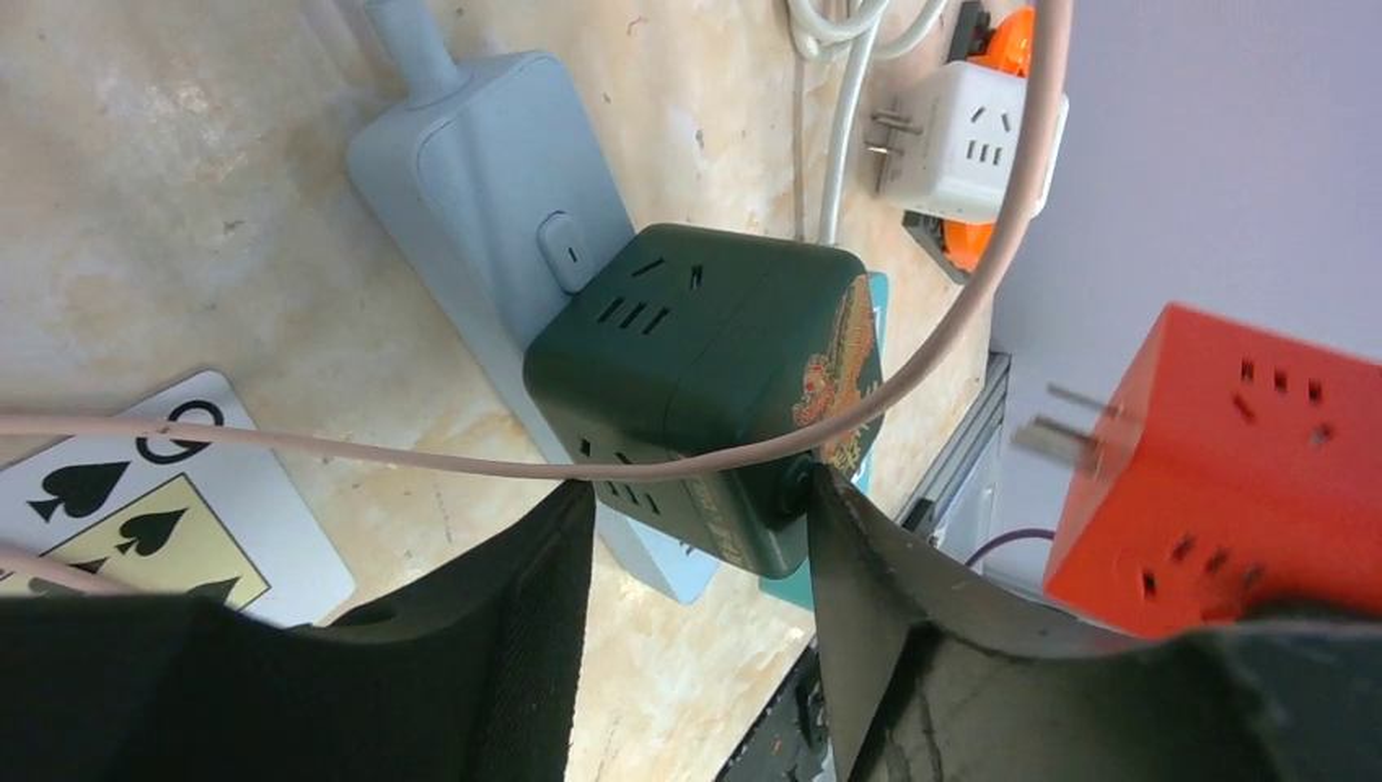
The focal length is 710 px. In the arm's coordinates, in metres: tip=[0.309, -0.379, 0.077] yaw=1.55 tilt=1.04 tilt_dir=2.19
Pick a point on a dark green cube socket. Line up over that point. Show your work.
Dark green cube socket: pixel (701, 377)
Going straight down, the gripper lands at: (536, 427)
Error right in the image ≈ -0.011 m (as if seen from straight overhead; perspective puts the point's pixel right of the landing spot)
Error up in the image ≈ 0.028 m
Image right, in the arm's axes = (cos(yaw), sin(yaw)) = (cos(1.55), sin(1.55)) = (0.021, 1.000)
Image up, in the arm's axes = (-sin(yaw), cos(yaw)) = (-1.000, 0.021)
Move = error right × image right + error up × image up = -0.011 × (0.021, 1.000) + 0.028 × (-1.000, 0.021) = (-0.028, -0.010) m
New position = tip + move = (0.309, -0.379) + (-0.028, -0.010) = (0.281, -0.389) m
Length of the move = √((-0.028)² + (-0.010)²) = 0.030 m
Lined up already (within 0.02 m)? 0.030 ≥ 0.02, so no
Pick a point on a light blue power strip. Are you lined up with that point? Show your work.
Light blue power strip: pixel (473, 196)
Going straight down, the gripper lands at: (536, 427)
Error right in the image ≈ -0.023 m
Error up in the image ≈ 0.059 m
Image right, in the arm's axes = (cos(yaw), sin(yaw)) = (cos(1.55), sin(1.55)) = (0.021, 1.000)
Image up, in the arm's axes = (-sin(yaw), cos(yaw)) = (-1.000, 0.021)
Move = error right × image right + error up × image up = -0.023 × (0.021, 1.000) + 0.059 × (-1.000, 0.021) = (-0.059, -0.022) m
New position = tip + move = (0.309, -0.379) + (-0.059, -0.022) = (0.250, -0.401) m
Length of the move = √((-0.059)² + (-0.022)²) = 0.063 m
Lined up (within 0.02 m)? 0.063 ≥ 0.02, so no
